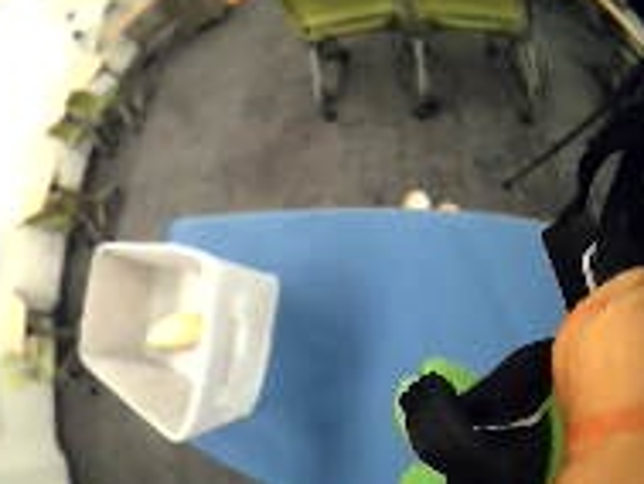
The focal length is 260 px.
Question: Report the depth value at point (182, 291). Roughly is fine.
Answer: 47 centimetres

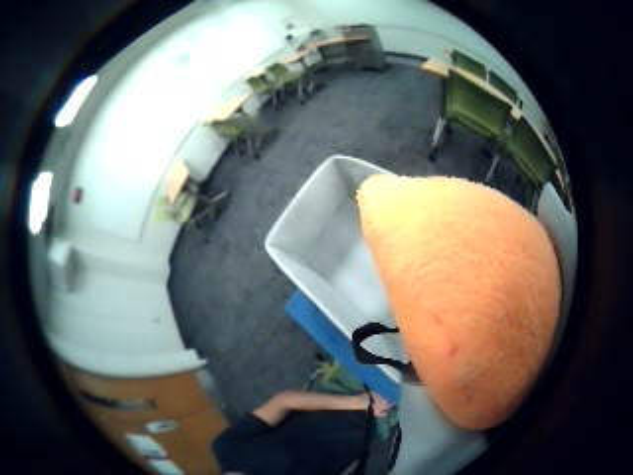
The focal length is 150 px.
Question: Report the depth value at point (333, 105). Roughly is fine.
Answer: 167 centimetres

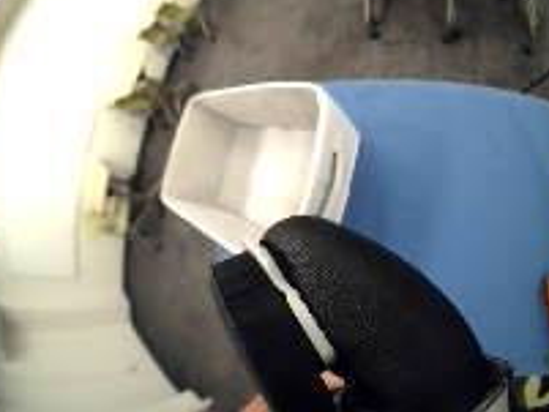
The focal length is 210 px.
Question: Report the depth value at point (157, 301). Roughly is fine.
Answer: 206 centimetres

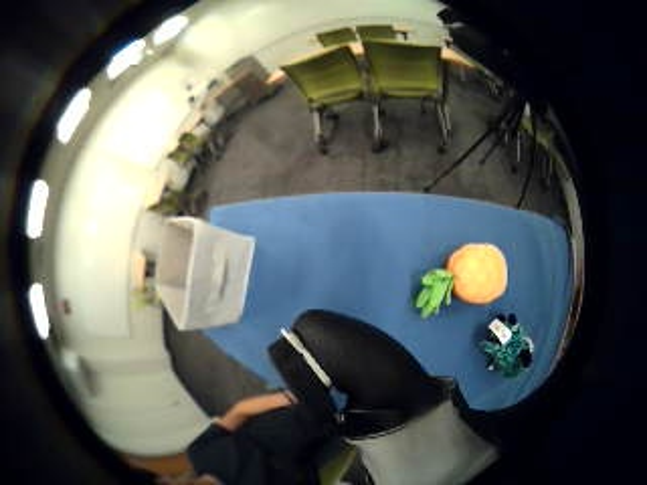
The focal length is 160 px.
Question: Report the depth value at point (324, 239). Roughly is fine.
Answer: 32 centimetres

